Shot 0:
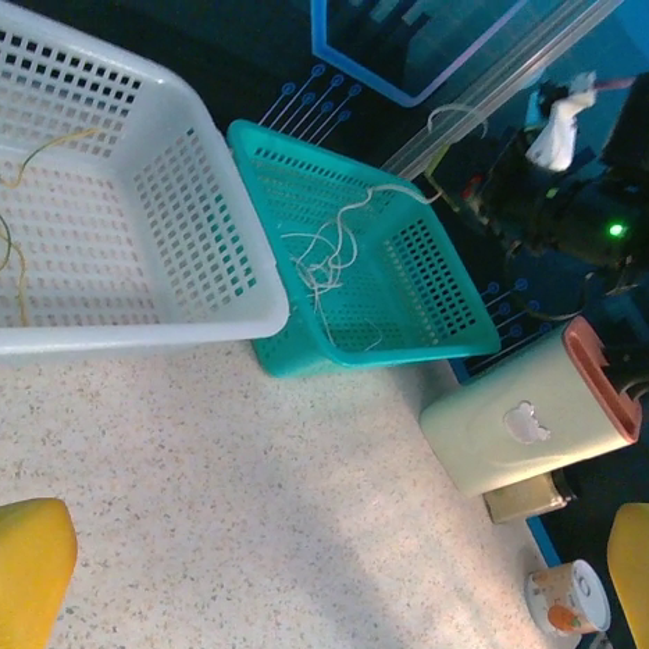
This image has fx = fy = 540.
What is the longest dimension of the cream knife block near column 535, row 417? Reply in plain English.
Approximately 0.204 m.
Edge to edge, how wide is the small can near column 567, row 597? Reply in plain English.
Looks like 0.093 m.
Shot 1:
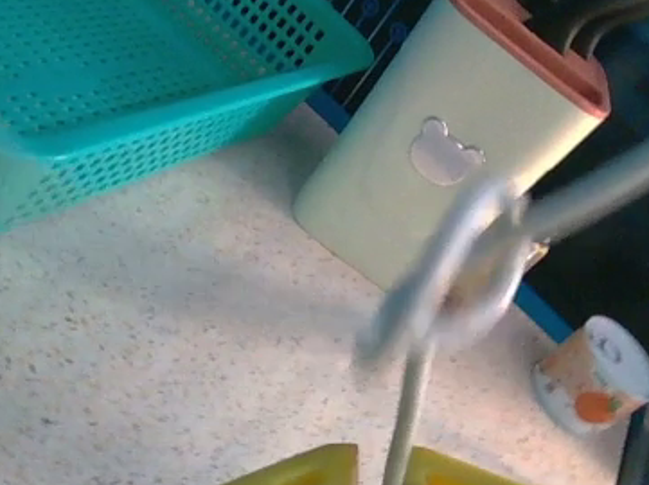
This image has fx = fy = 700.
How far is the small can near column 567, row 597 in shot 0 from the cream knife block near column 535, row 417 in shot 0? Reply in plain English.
Approximately 0.212 m.
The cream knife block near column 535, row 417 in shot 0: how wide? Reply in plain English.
Somewhere near 0.124 m.
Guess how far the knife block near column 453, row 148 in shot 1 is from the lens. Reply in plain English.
Roughly 0.452 m.
